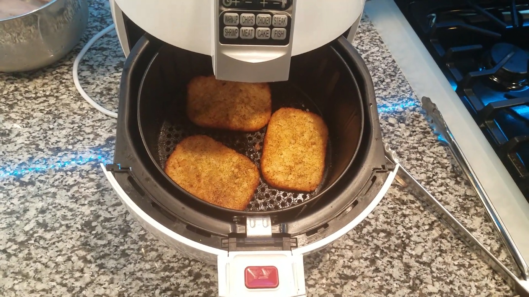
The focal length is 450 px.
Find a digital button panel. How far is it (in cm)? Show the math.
Pixel: (254, 27)
Edge pixels: (219, 26), (290, 28)
Apparent size = √((290 − 219)² + (28 − 26)²) = 71 px
Real size ≈ 5.0 cm
Depth = focal length × real size ÷ apparent size = 450 × 5.0 ÷ 71 = 31.7 cm
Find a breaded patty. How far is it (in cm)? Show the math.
Pixel: (213, 172)
Edge pixels: (172, 153), (254, 191)
Apparent size = √((254 − 172)² + (191 − 153)²) = 90 px
Real size ≈ 9.7 cm
Depth = focal length × real size ÷ apparent size = 450 × 9.7 ÷ 90 = 48.5 cm
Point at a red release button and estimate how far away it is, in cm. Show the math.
Pixel: (261, 277)
Edge pixels: (244, 277), (279, 277)
Apparent size = 279 − 244 = 35 px
Real size ≈ 2.5 cm
Depth = focal length × real size ÷ apparent size = 450 × 2.5 ÷ 35 = 32.1 cm
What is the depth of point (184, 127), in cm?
51.4
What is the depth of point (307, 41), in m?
0.349
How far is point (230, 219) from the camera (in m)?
0.357
